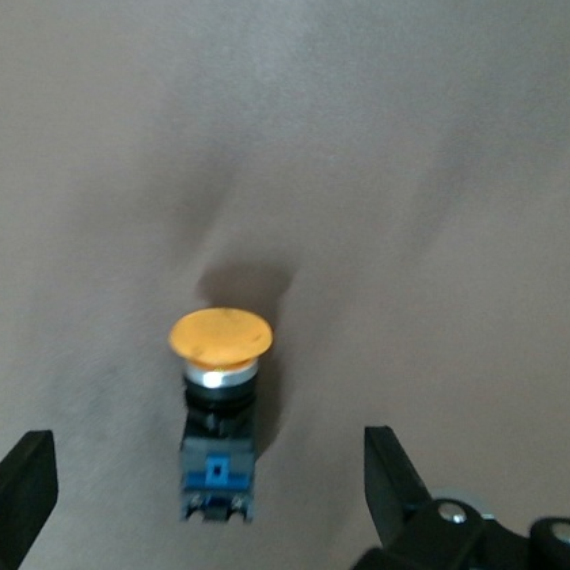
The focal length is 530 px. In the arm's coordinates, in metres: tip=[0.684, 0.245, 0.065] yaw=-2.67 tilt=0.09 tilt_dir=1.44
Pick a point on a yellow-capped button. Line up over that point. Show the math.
Yellow-capped button: pixel (217, 394)
Going straight down, the gripper lands at: (219, 389)
Gap right in the image ≈ 0.000 m
Gap up in the image ≈ -0.003 m
Image right, in the arm's axes = (cos(yaw), sin(yaw)) = (cos(-2.67), sin(-2.67)) = (-0.891, -0.454)
Image up, in the arm's axes = (-sin(yaw), cos(yaw)) = (0.454, -0.891)
Move = gap right × image right + gap up × image up = 0.000 × (-0.891, -0.454) + (-0.003) × (0.454, -0.891) = (-0.001, 0.003) m
Goal = tip + move = (0.684, 0.245) + (-0.001, 0.003) = (0.683, 0.248) m
Distance to move = √((-0.001)² + 0.003²) = 0.003 m
Lined up before the move (within 0.02 m)? 0.003 < 0.02, so yes
